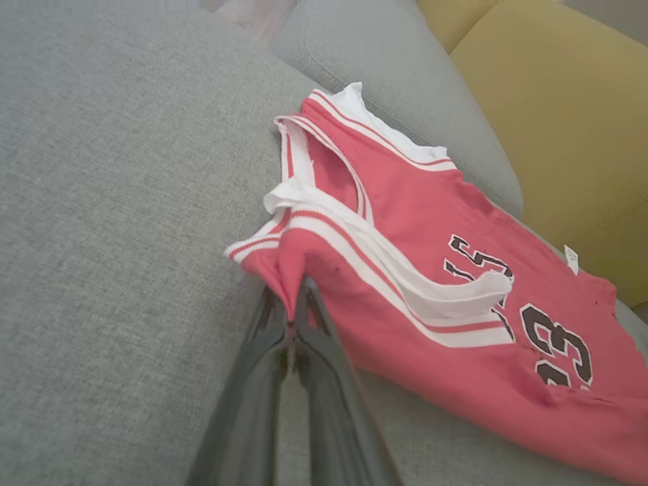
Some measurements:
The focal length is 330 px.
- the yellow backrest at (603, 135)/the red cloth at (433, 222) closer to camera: red cloth
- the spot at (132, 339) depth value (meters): 0.110
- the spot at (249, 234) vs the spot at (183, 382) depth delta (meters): 0.052
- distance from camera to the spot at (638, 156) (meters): 0.616
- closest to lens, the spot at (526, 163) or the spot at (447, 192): spot at (447, 192)
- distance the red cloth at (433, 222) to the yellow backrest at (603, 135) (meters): 0.649
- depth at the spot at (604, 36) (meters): 0.842
